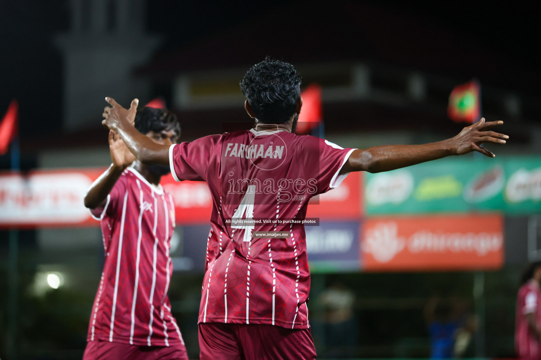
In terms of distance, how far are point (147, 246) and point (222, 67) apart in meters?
29.8

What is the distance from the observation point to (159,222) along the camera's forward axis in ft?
19.9

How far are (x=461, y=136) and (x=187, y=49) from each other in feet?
119

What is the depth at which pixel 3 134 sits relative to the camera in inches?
797

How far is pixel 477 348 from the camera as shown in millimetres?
18203

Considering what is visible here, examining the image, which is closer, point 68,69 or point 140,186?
point 140,186

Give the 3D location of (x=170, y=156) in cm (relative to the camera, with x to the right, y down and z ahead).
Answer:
(-39, -9, 439)

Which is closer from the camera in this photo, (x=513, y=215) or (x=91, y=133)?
(x=513, y=215)

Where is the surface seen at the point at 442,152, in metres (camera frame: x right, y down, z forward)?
(0.60, -0.10, 3.93)

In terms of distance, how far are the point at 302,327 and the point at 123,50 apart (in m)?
37.8

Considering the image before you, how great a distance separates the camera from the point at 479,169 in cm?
1709

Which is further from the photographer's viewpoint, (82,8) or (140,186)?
(82,8)

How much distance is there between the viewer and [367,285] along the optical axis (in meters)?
28.3

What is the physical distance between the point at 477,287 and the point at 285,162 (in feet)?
56.8

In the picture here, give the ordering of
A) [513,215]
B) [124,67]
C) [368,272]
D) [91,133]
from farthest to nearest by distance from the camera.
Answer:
[124,67] → [91,133] → [368,272] → [513,215]

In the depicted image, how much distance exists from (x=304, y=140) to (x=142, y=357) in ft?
6.70

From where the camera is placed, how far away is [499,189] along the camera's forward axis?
17.0 metres

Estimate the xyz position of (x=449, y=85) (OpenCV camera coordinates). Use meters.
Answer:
(5.80, -3.05, 36.28)

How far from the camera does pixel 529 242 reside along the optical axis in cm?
1644

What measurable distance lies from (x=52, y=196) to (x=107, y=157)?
12.7 metres

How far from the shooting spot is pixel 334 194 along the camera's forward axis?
1752cm

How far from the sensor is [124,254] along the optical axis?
230 inches

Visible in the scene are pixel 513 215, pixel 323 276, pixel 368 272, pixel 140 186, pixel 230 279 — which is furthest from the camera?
pixel 368 272
